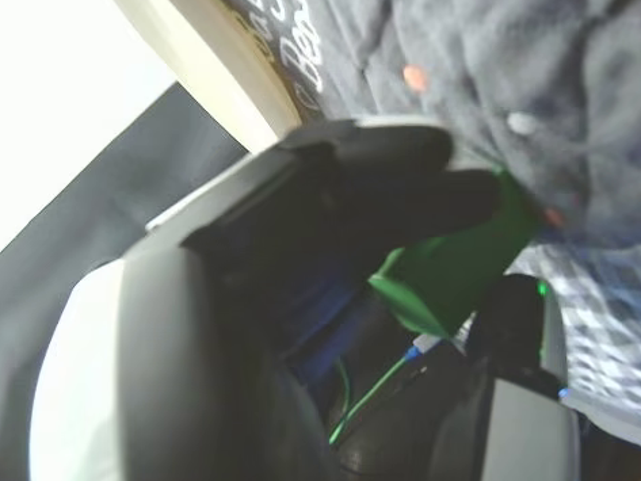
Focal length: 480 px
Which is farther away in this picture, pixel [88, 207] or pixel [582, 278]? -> Of pixel [88, 207] and pixel [582, 278], the more distant from the viewpoint is pixel [88, 207].
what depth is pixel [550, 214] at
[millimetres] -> Relative to the camera, pixel [550, 214] sits at a depth of 168 millimeters.
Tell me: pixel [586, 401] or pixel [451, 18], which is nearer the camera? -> Between pixel [451, 18] and pixel [586, 401], the nearer to the camera turns out to be pixel [451, 18].
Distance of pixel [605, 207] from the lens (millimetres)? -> The photo places pixel [605, 207] at a depth of 140 millimeters.
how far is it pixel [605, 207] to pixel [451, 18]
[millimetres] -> The estimated distance from pixel [451, 18] to pixel [605, 207] is 73 millimeters.
